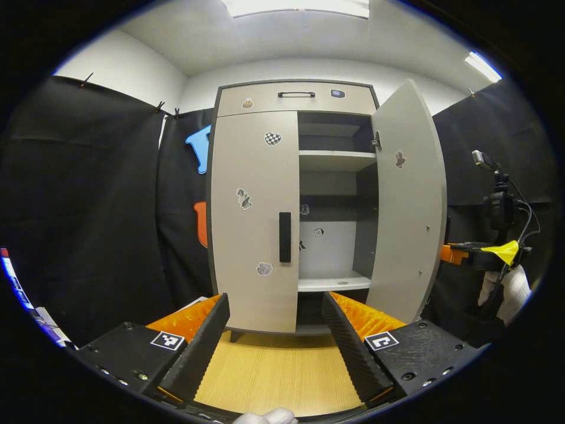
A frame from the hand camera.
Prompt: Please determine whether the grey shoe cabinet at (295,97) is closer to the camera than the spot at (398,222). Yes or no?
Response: no

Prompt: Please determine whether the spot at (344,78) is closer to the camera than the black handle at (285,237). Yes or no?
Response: no

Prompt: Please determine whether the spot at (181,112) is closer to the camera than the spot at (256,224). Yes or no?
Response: no

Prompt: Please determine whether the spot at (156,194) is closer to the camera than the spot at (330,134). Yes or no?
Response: no

